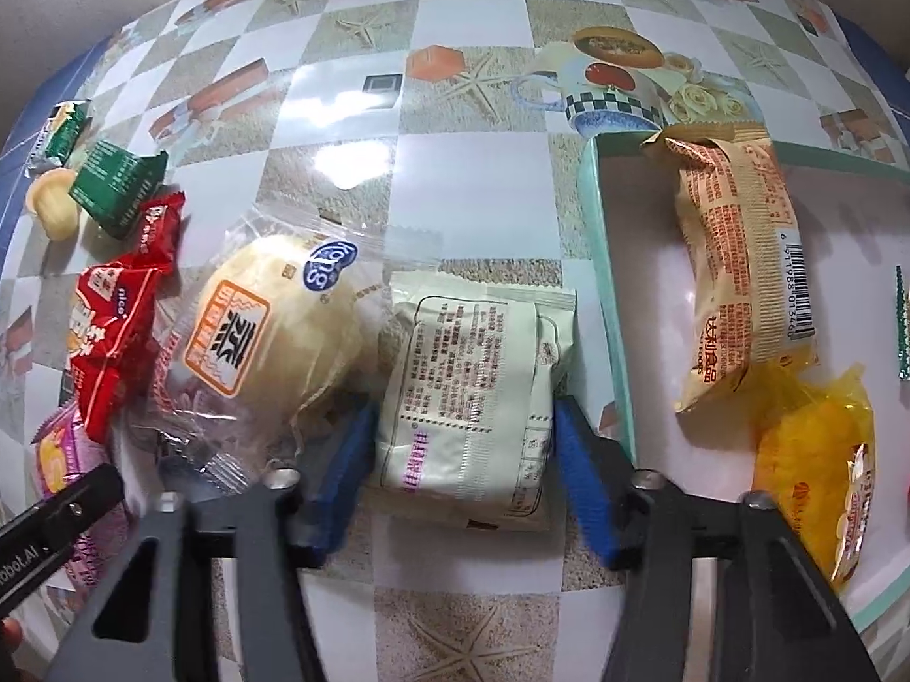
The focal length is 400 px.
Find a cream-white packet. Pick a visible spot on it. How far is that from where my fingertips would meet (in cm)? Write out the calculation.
Where the fingertips would meet: at (462, 407), depth ~ 12.9 cm
Cream-white packet: at (469, 400), depth ~ 11.6 cm
Ahead = object depth - fingertip depth = 11.6 - 12.9 = -1.3 cm
Right of the fingertips ~ 0.2 cm
Down from the fingertips ~ -0.6 cm
Distance = sqrt(ahead**2 + right**2 + down**2) = sqrt((-1.3)**2 + 0.2**2 + (-0.6)**2) = 1.4 cm
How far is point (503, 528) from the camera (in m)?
0.113
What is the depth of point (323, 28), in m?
0.202
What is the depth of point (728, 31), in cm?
18.9
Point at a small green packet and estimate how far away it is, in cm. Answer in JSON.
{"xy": [120, 188], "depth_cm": 14.8}
